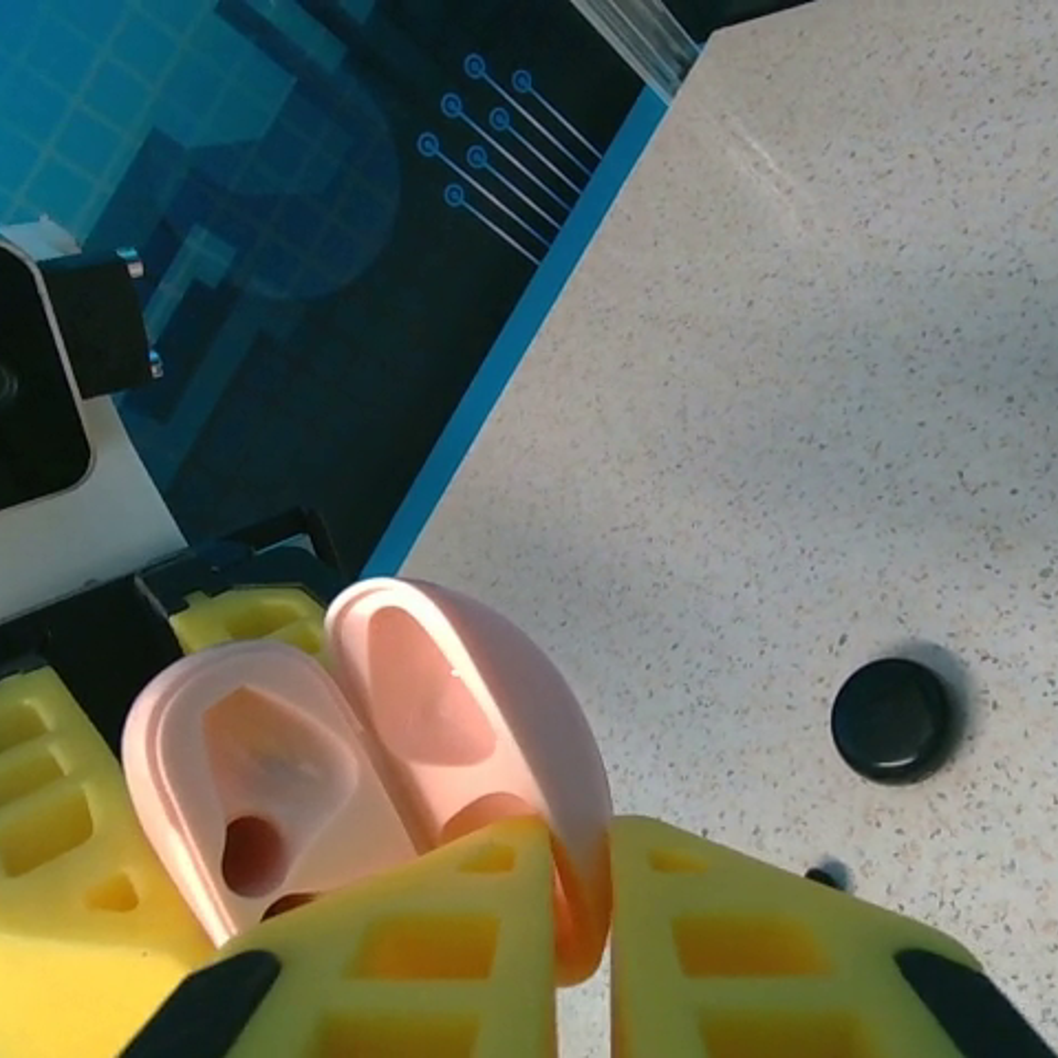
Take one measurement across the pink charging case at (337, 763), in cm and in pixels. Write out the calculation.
True size ≈ 4.7 cm
Edges: (123, 739), (609, 795)
Size in pixels = √((609 − 123)² + (795 − 739)²) = 489 px
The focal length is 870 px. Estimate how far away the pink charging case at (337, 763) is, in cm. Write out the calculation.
Depth = focal length × true size ÷ size in pixels = 870 × 4.7 ÷ 489 = 8.4 cm
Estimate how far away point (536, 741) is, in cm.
8.3
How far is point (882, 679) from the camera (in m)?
0.334
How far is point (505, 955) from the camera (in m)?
0.063
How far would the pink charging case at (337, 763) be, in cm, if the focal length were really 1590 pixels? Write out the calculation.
Depth = focal length × true size ÷ size in pixels = 1590 × 4.7 ÷ 489 = 15.3 cm
